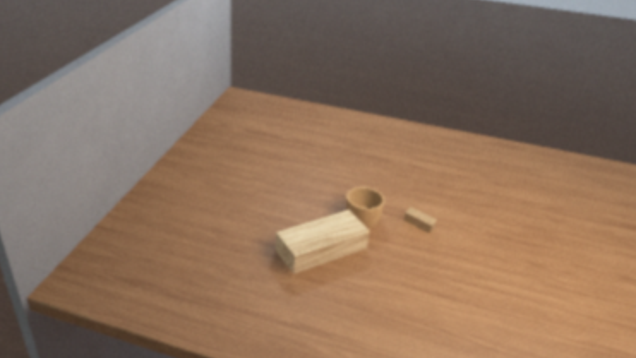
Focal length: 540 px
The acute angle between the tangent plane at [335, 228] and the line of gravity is 90 deg.
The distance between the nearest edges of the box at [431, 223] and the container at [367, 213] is 44 mm.
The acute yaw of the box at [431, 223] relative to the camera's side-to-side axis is 37 deg.
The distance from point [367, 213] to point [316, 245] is 138 mm.
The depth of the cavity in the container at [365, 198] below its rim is 43 mm.
